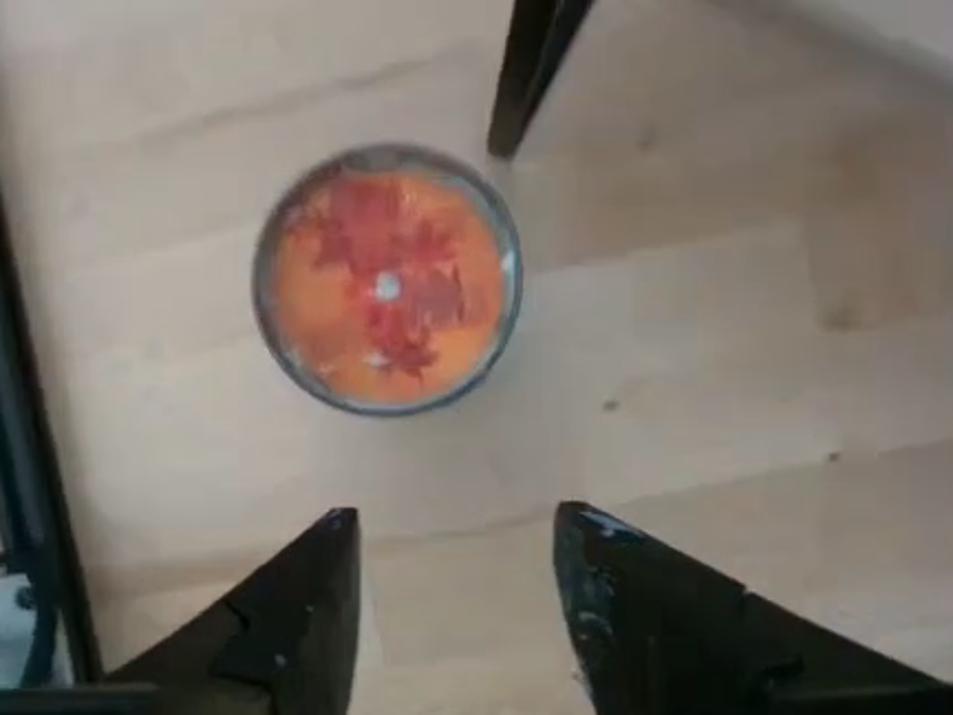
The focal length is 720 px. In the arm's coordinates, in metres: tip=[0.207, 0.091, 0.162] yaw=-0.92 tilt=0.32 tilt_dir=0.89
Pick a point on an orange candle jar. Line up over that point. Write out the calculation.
Orange candle jar: pixel (389, 279)
Going straight down, the gripper lands at: (446, 437)
Error right in the picture ≈ -0.018 m
Error up in the picture ≈ 0.054 m
Picture right, in the arm's axes = (cos(yaw), sin(yaw)) = (cos(-0.92), sin(-0.92)) = (0.606, -0.796)
Picture up, in the arm's axes = (-sin(yaw), cos(yaw)) = (0.796, 0.606)
Move = error right × picture right + error up × picture up = -0.018 × (0.606, -0.796) + 0.054 × (0.796, 0.606) = (0.032, 0.047) m
New position = tip + move = (0.207, 0.091) + (0.032, 0.047) = (0.239, 0.138) m
Distance to move = √(0.032² + 0.047²) = 0.057 m
Lined up already (within 0.02 m)? 0.057 ≥ 0.02, so no
